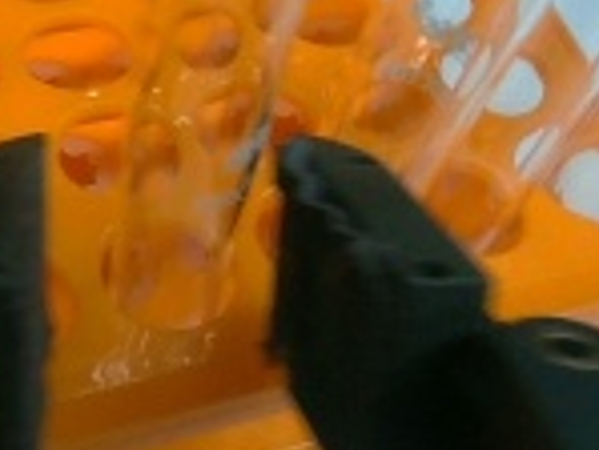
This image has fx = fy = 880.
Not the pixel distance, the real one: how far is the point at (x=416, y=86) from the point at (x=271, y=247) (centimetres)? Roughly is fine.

about 3 cm

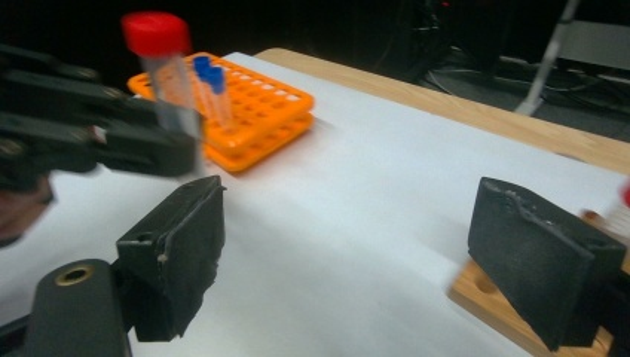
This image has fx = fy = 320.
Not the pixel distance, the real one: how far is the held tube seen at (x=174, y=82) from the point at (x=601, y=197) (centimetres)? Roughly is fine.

about 36 cm

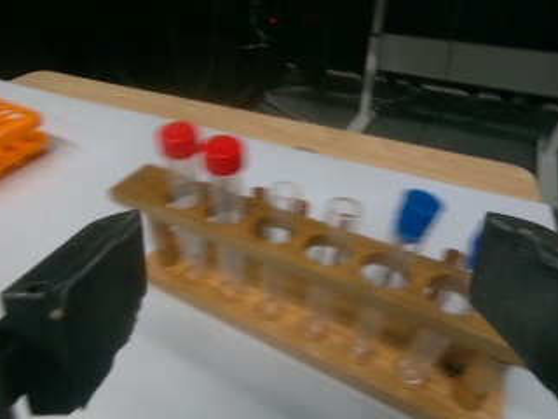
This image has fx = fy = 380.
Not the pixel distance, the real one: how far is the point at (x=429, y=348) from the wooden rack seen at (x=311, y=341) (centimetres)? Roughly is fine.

about 7 cm

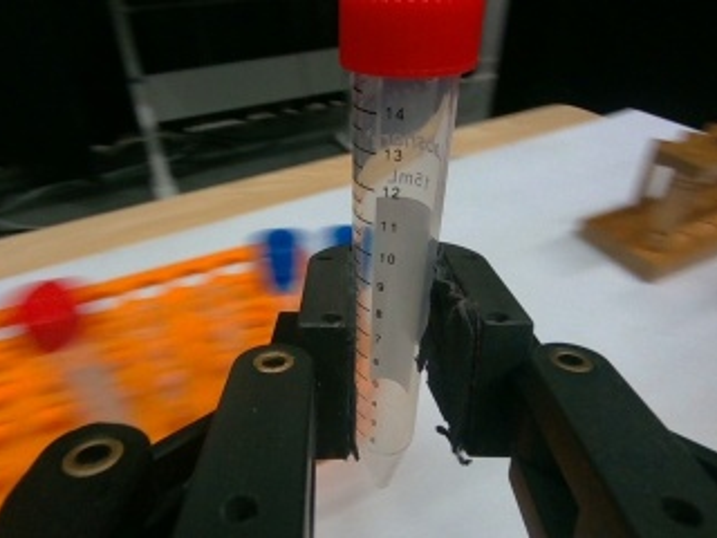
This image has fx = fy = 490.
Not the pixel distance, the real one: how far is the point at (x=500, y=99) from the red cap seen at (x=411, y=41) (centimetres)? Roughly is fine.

about 161 cm

